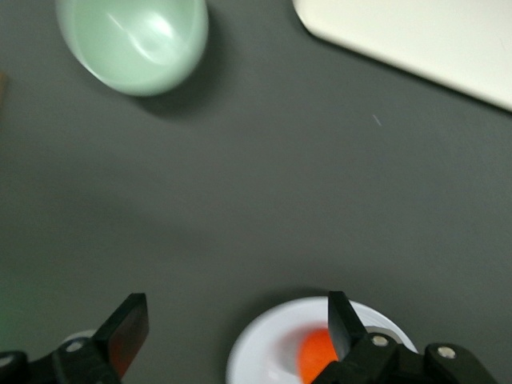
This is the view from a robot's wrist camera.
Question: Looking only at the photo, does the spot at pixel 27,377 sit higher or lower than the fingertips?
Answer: Lower.

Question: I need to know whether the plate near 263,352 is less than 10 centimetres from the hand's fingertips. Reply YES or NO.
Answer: NO.

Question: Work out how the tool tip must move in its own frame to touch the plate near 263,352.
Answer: 1.6 centimetres to the right, 15.0 centimetres down, 20.4 centimetres forward.

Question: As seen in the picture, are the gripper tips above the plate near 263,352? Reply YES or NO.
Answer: YES.

